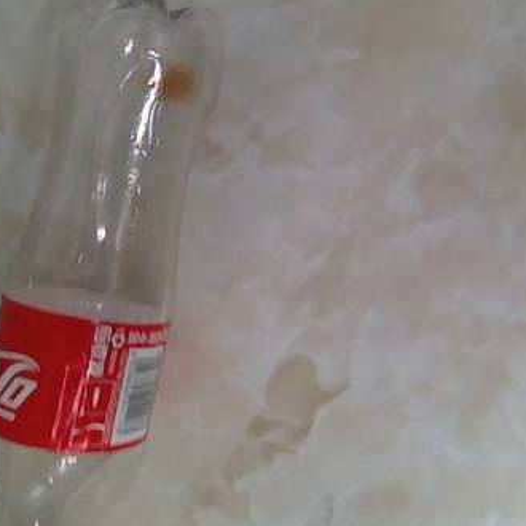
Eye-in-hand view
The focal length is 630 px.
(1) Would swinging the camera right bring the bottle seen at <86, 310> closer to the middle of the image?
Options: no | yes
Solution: no
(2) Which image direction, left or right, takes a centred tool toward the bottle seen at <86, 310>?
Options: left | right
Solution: left
